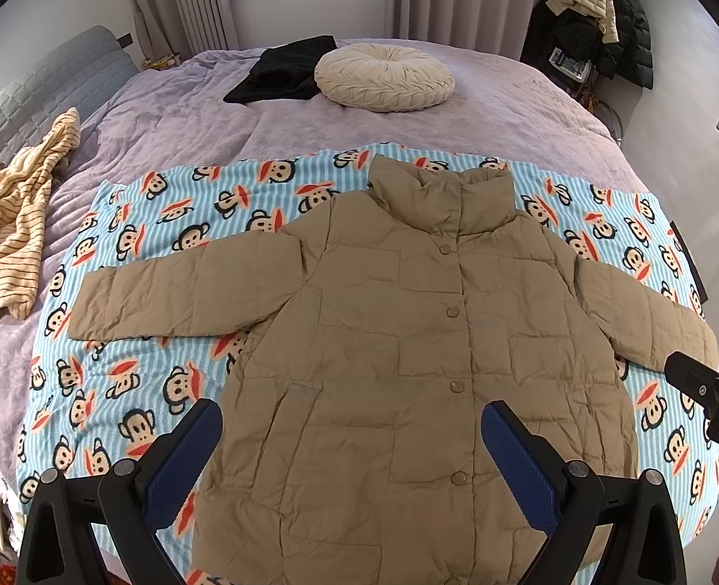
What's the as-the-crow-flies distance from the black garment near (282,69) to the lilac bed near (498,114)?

~62.2 centimeters

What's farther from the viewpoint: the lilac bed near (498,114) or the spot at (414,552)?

the lilac bed near (498,114)

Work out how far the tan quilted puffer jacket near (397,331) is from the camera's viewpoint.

~37.4 centimeters

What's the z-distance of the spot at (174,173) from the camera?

~54.3 centimeters

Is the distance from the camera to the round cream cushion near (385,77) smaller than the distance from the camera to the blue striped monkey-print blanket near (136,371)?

nope

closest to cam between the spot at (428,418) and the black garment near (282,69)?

the spot at (428,418)

